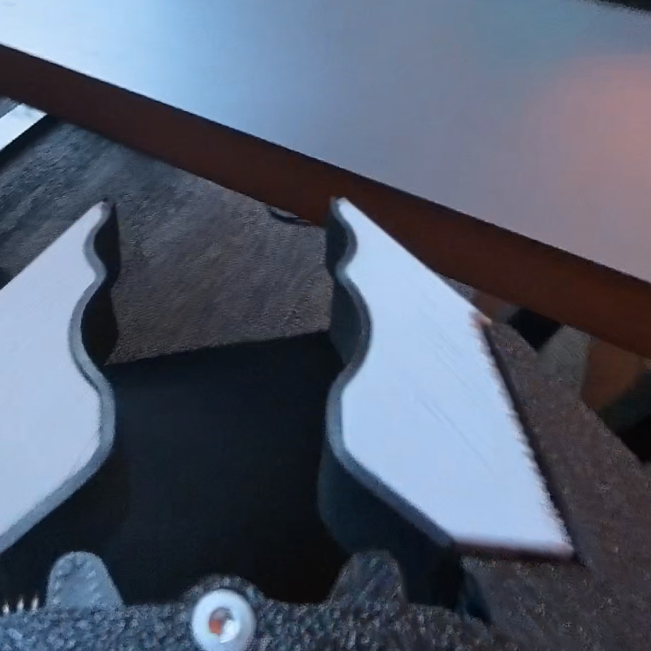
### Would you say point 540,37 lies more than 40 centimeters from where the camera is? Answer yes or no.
No.

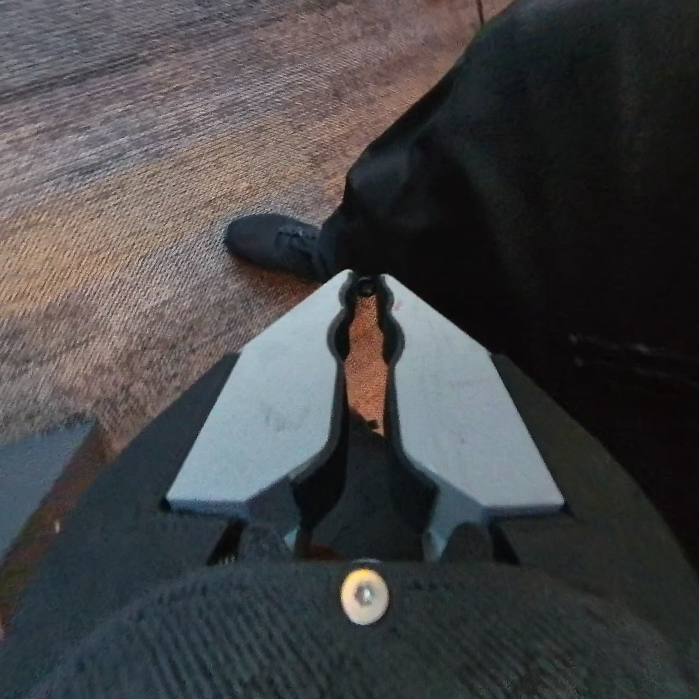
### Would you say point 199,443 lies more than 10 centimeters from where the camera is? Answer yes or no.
No.

